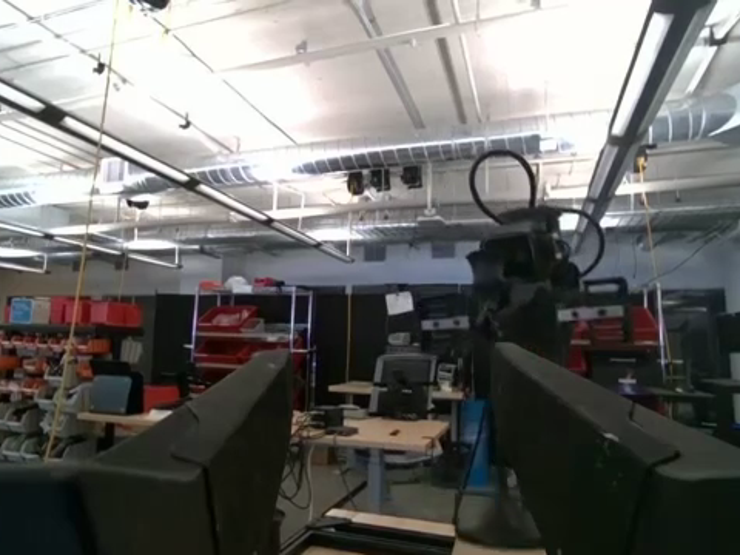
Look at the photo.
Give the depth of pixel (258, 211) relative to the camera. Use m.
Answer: 4.983 m
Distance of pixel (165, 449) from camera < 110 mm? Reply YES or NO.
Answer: YES
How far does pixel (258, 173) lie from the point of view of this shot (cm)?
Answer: 406.2 cm
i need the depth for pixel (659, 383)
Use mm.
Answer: 4478 mm
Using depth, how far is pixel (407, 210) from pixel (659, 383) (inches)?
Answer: 110.4 in
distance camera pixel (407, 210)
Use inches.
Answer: 204.3 in
